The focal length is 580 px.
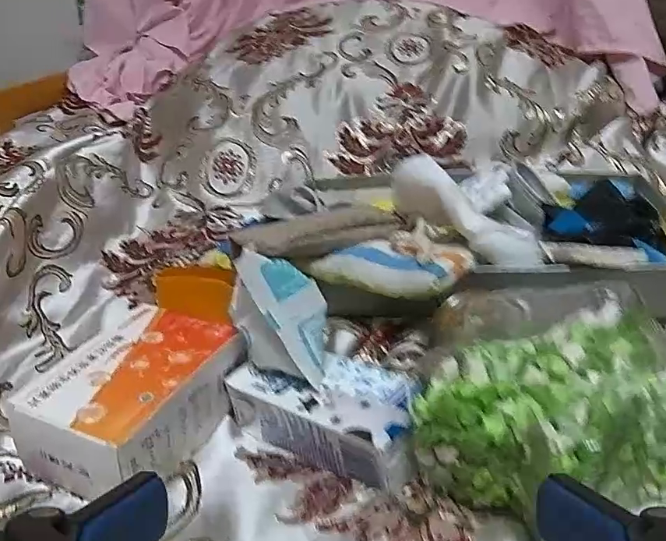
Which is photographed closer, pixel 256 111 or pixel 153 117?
pixel 256 111

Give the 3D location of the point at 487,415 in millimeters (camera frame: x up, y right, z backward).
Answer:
(-63, 68, -242)

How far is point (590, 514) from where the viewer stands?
98mm

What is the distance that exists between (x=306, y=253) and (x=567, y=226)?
181 mm

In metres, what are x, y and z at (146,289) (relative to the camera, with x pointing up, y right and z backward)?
(-0.013, -0.150, -0.450)

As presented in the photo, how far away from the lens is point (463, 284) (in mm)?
352

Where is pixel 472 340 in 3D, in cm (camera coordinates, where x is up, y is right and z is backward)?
(-3.5, 7.2, -29.3)

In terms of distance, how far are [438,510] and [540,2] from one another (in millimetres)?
1024

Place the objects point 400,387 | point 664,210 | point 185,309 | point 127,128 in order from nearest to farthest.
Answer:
point 400,387 < point 185,309 < point 664,210 < point 127,128

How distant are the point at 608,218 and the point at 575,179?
8.63 inches

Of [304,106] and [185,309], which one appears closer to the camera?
[185,309]

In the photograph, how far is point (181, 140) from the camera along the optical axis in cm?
70.6

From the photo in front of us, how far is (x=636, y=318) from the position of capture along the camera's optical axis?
0.924 ft

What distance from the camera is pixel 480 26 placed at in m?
0.77

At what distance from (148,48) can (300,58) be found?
1.412ft

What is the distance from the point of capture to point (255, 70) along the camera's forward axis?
2.472 ft

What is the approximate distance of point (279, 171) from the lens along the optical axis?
659 millimetres

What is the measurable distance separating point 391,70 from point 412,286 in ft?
1.55

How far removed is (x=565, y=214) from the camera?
38.4cm

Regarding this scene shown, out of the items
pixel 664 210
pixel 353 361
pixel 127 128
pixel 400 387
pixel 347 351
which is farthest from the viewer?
pixel 127 128

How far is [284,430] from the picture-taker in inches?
11.47

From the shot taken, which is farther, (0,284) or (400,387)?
(0,284)

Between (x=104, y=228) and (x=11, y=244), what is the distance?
136mm
